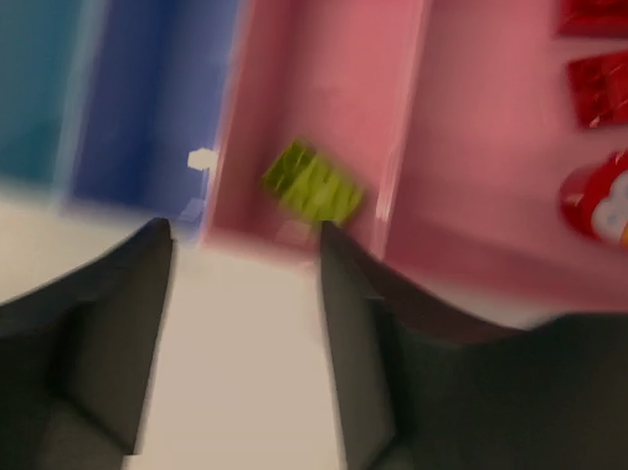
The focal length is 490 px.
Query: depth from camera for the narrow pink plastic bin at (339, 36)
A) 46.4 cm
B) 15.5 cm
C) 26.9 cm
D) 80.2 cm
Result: C
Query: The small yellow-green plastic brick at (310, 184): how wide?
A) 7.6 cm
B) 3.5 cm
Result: B
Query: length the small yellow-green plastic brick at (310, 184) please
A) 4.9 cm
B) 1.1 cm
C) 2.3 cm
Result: A
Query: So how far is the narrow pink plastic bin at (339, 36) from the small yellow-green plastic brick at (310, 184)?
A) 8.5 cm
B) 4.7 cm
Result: A
